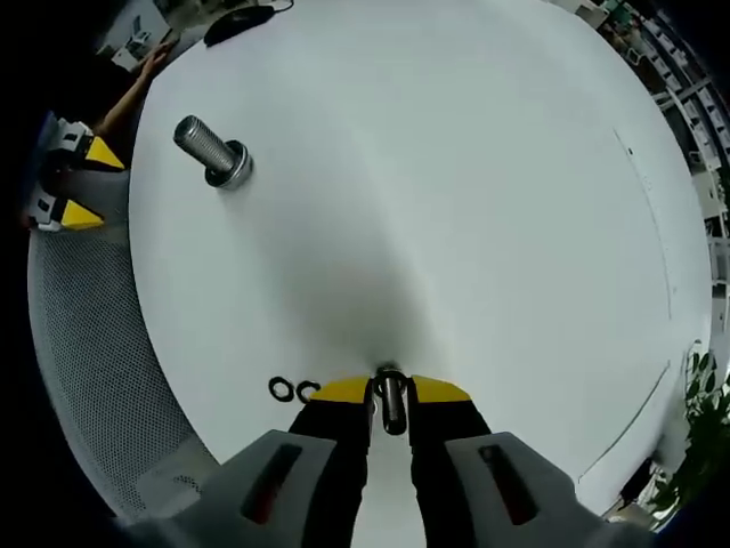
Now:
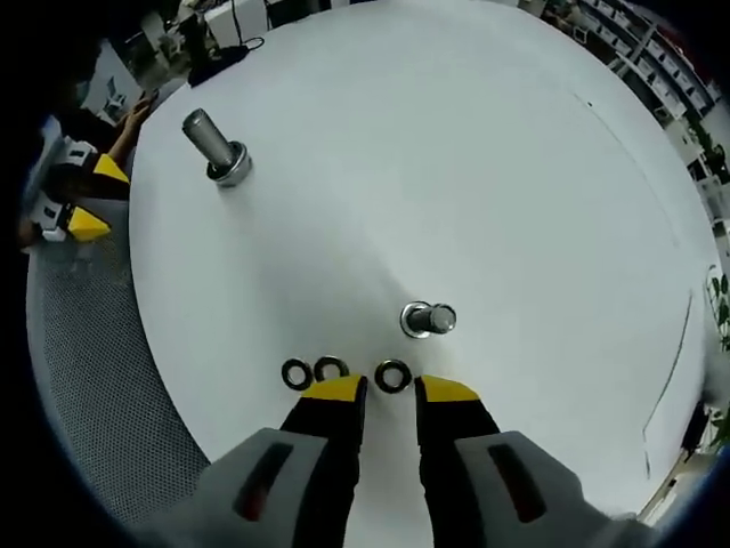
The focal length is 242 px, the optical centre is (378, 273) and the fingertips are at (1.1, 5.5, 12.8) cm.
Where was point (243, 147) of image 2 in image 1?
[244, 149]
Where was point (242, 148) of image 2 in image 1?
[243, 151]
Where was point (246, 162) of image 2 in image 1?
[247, 166]
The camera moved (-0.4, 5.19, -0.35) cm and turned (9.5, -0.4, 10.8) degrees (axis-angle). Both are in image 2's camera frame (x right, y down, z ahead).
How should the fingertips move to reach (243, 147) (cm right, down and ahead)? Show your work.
Same point in image 1: (244, 149)
Lens distortion: too large to triangulate
Depth ≈ 14.3 cm
Right of the camera ≈ -10.2 cm
Down from the camera ≈ -9.4 cm
Offset = (right, down, depth) − fingertips = (-10.2, -9.4, 14.3) − (1.1, 5.5, 12.8) = (-11.3, -14.9, 1.5) cm
Would closing now pinch that exact spot? no
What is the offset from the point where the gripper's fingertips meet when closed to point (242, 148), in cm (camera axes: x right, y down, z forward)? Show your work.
Same point in image 1: (243, 151)
Lens distortion: too large to triangulate
Depth ≈ 14.1 cm
Right of the camera ≈ -10.2 cm
Down from the camera ≈ -9.2 cm
Offset = (right, down, depth) − fingertips = (-10.2, -9.2, 14.1) − (1.1, 5.5, 12.8) = (-11.3, -14.7, 1.3) cm
Would closing now pinch that exact spot? no
